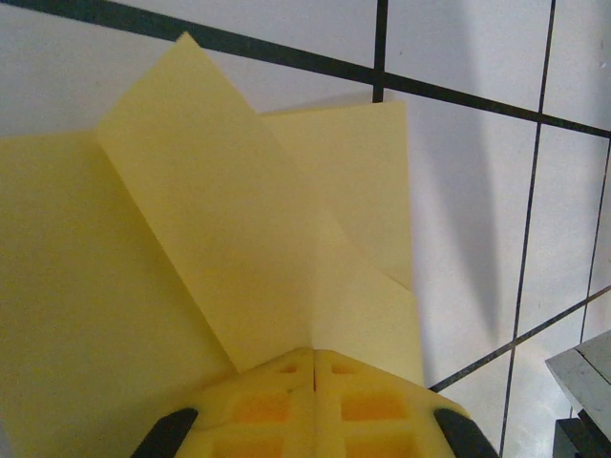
Work out which of the surface at x=18, y=40 and the surface at x=416, y=373 is closer to the camera.
=> The surface at x=18, y=40
Is the gap between the camera and the surface at x=518, y=190 smaller than 4.2 inches?
=> No
Distance, the surface at x=195, y=176 to the surface at x=518, y=190?
=> Approximately 5 inches
So is the surface at x=525, y=378 further from the camera than 10 inches, would you say?
=> No
For the surface at x=290, y=131 and the surface at x=523, y=346, whose distance to the camera is larger?
=> The surface at x=523, y=346
